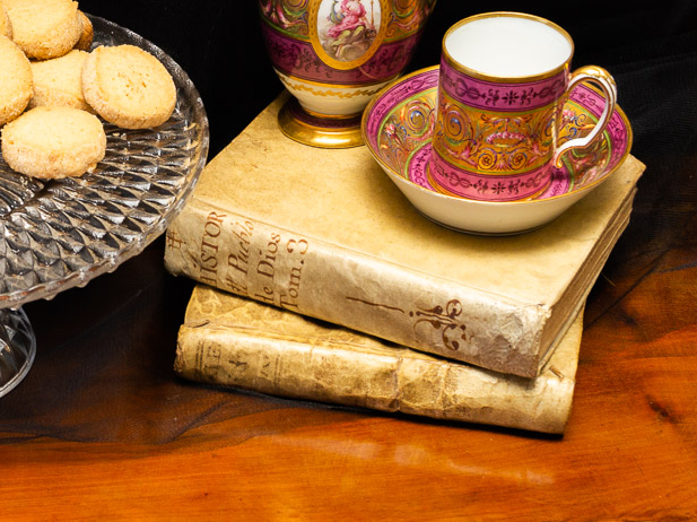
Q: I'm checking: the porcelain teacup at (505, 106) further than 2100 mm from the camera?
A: No
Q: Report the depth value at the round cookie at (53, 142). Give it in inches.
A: 34.4 in
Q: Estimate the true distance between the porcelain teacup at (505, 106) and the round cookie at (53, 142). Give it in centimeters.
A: 22.4 cm
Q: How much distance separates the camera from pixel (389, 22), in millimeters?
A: 967 mm
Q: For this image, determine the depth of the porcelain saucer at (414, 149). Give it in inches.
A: 38.4 in
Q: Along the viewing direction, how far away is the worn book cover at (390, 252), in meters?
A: 0.918 m
